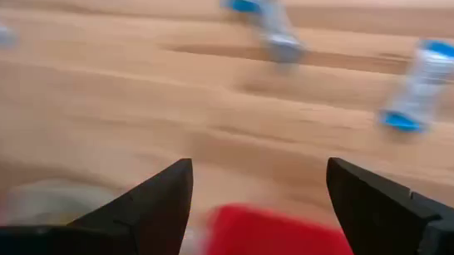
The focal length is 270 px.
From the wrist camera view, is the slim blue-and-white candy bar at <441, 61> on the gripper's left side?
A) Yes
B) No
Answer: B
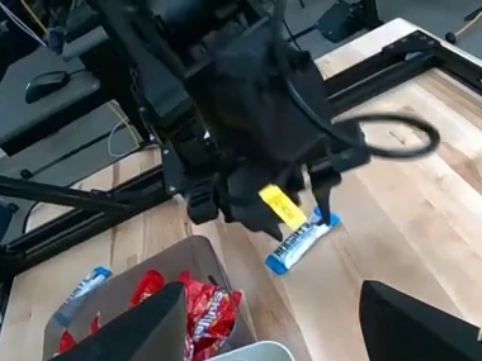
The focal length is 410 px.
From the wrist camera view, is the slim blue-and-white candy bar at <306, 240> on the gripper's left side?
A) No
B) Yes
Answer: A
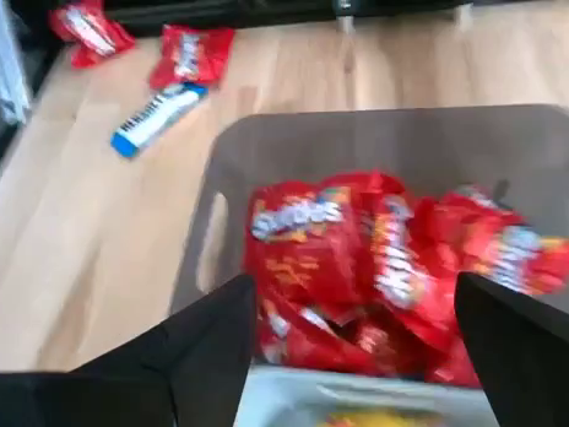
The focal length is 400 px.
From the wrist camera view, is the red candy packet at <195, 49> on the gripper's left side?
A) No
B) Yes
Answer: B
